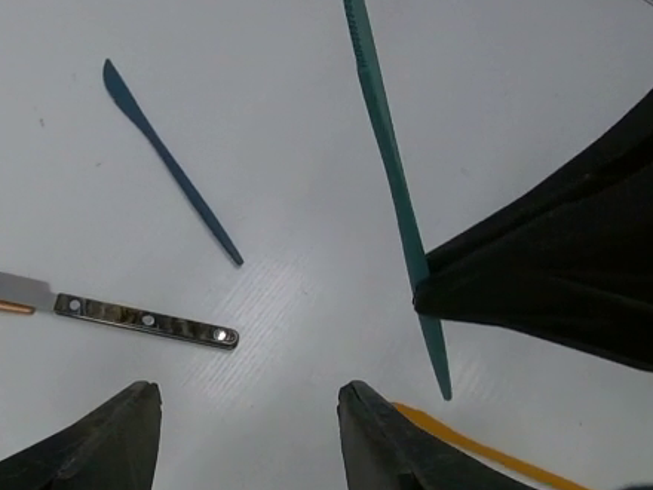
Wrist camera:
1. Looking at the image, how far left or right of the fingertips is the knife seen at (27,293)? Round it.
Just about 15 cm to the left.
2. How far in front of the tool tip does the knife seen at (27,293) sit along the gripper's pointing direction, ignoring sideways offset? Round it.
16 cm more.
